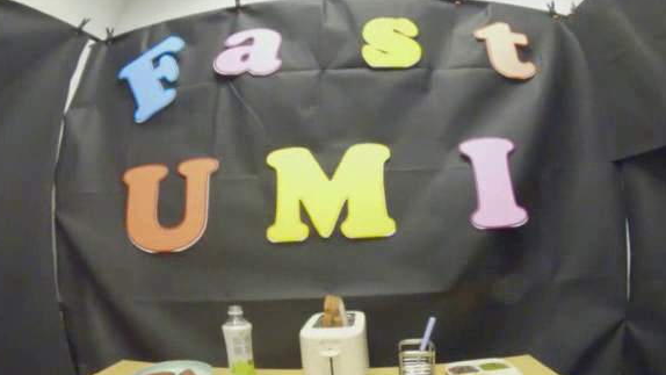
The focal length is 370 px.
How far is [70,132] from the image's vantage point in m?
1.09

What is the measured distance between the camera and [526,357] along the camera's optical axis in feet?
2.40

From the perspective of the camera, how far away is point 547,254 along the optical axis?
921 mm

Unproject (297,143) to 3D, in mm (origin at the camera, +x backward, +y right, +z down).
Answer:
(-1071, -102, -148)

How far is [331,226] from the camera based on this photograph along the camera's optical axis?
3.236 ft

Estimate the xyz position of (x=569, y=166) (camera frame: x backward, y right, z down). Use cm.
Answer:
(-99.3, 71.4, -11.6)

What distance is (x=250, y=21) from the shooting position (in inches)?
48.43

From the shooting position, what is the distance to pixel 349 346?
615mm

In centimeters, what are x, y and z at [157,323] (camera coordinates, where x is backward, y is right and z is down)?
(-90.7, -50.9, 40.4)

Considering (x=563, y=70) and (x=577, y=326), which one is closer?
(x=577, y=326)

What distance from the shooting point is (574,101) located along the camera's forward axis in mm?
1054

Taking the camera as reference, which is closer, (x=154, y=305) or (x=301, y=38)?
(x=154, y=305)

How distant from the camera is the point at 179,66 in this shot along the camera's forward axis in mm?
1174

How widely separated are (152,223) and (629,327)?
1473 mm

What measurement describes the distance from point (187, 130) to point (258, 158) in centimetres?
26.8

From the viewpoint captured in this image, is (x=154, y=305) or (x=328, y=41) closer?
(x=154, y=305)

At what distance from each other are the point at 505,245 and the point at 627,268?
42.9cm

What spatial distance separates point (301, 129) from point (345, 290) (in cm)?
53.8

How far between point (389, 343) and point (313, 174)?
0.56 m

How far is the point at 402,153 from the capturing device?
1051 millimetres

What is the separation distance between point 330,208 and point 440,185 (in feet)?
1.02
